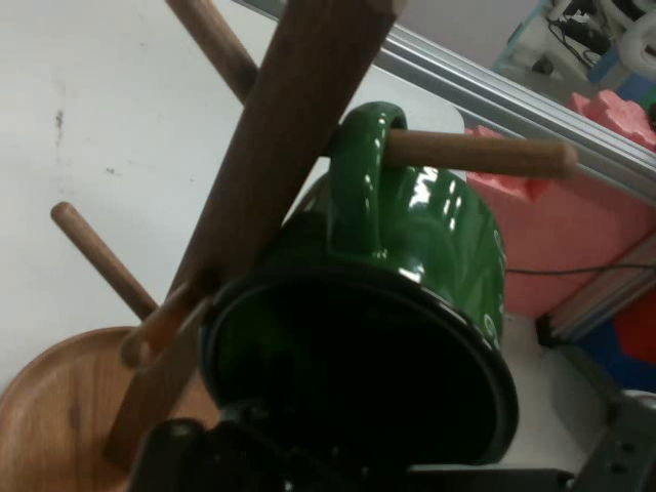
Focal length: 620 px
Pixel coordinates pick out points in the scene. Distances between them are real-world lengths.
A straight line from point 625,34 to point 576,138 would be seventy-eight centimetres long.
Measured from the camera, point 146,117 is fifty-four centimetres away.
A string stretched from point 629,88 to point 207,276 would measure two hundred thirty centimetres.
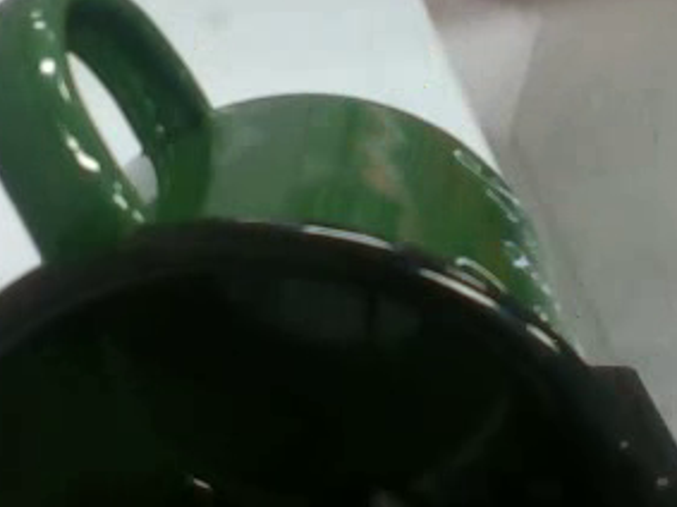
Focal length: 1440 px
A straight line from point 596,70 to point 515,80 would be eight centimetres long.
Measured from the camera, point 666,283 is one hundred twenty-one centimetres away.
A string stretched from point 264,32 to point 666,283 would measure sixty-seven centimetres.
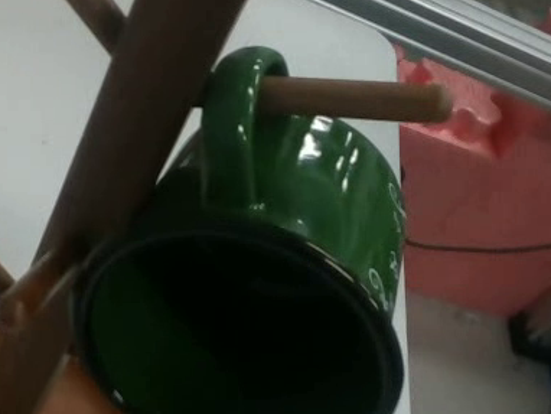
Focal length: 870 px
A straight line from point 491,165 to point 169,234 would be one hundred nine centimetres long.
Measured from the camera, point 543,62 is one hundred six centimetres away.
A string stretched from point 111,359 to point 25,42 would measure forty-two centimetres.
